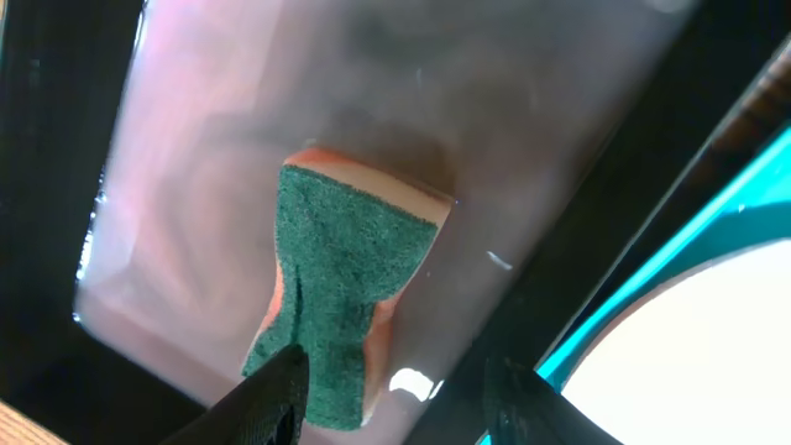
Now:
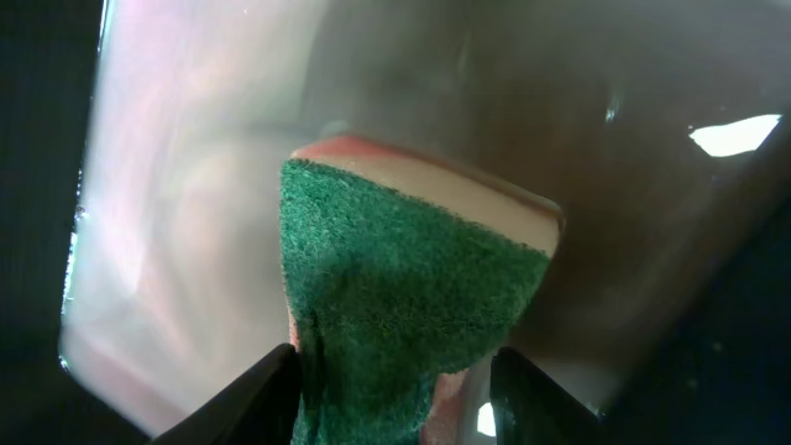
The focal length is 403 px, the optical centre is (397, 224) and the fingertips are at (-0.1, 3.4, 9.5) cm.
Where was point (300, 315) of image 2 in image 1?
[286, 265]
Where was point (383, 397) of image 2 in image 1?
[341, 313]
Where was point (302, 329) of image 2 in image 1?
[287, 274]
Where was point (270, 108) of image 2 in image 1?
[259, 123]
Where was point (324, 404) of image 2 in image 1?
[301, 322]
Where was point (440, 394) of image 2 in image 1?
[376, 319]
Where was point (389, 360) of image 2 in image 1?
[345, 287]
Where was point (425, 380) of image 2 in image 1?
[367, 305]
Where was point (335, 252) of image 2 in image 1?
[312, 223]
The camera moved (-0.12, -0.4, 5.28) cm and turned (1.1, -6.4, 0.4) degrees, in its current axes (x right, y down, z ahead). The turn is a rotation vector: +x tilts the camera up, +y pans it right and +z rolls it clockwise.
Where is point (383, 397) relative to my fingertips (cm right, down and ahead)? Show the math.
Match in image 1: (341, 313)
Lens distortion: small
Corrected for the turn = (341, 313) rotated by (-1.1, 6.4, -0.4) degrees = (387, 321)
Parallax in y = 321 - 397 = -76 px
Pixels from centre = 321 - 224 = 97 px
Depth = (focal length * move down - pixels from centre * move ahead) / parallax = (403 * (-0.4) - 97 * 5.28) / (-76) = (-161.2 - 512.16) / (-76) = -673.36 / (-76) = 8.9 cm
Right of the camera = (x - centre x) * depth / focal length = (383 - 397) * 8.9 / 403 = -0.3 cm
Down from the camera = (y - centre y) * depth / focal length = (397 - 224) * 8.9 / 403 = 3.8 cm
Offset = (right, down, depth) - fingertips = (-0.3, 3.8, 8.9) - (-0.1, 3.4, 9.5) = (-0.2, 0.4, -0.6) cm
Between the fingers? yes
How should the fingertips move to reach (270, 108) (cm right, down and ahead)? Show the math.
Match in image 1: (259, 123)
Lens distortion: small
Corrected for the turn = (259, 123) rotated by (-1.1, 6.4, -0.4) degrees = (307, 135)
Parallax in x = 307 - 270 = 37 px
Pixels from centre = 307 - 397 = -90 px
Depth = (focal length * move right - pixels from centre * move ahead) / parallax = (403 * (-0.12) - (-90) * 5.28) / 37 = (-48.36 - (-475.2)) / 37 = 426.84 / 37 = 11.5 cm
Right of the camera = (x - centre x) * depth / focal length = (270 - 397) * 11.5 / 403 = -3.6 cm
Down from the camera = (y - centre y) * depth / focal length = (108 - 224) * 11.5 / 403 = -3.3 cm
Offset = (right, down, depth) - fingertips = (-3.6, -3.3, 11.5) - (-0.1, 3.4, 9.5) = (-3.5, -6.7, 2.0) cm
Between the fingers? no
